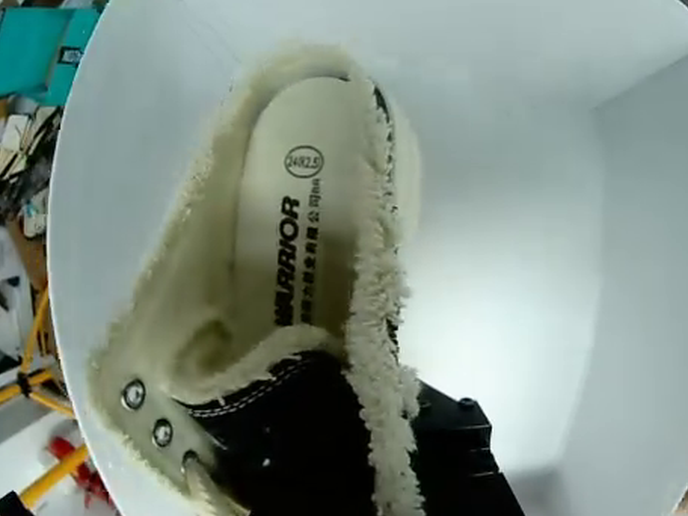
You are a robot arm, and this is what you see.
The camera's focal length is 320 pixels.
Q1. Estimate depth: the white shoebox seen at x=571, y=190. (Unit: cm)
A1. 19.0 cm

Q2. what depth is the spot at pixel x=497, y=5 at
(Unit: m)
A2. 0.112 m

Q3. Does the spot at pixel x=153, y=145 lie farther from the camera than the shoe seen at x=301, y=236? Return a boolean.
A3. true

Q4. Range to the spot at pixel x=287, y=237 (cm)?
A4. 11.3 cm

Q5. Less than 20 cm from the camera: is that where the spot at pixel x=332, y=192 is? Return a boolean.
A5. true

